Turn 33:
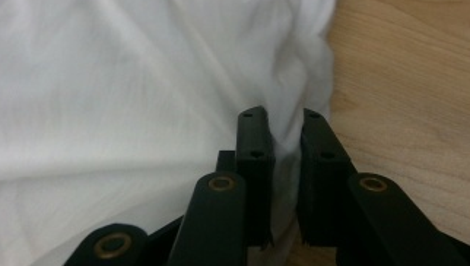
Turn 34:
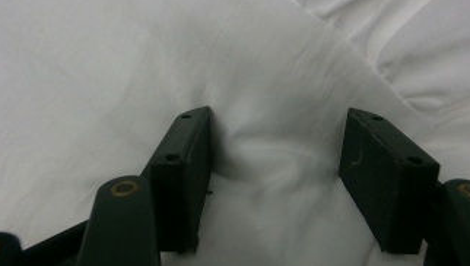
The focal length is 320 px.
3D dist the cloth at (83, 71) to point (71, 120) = 2.9cm
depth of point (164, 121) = 14.6cm
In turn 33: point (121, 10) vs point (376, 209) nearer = point (376, 209)
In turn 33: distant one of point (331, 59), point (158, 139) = point (331, 59)
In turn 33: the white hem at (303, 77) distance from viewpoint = 10.2cm
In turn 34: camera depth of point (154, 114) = 14.8cm
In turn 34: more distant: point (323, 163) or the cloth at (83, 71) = the cloth at (83, 71)
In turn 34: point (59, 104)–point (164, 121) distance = 5.4cm
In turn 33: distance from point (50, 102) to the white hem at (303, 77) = 8.4cm
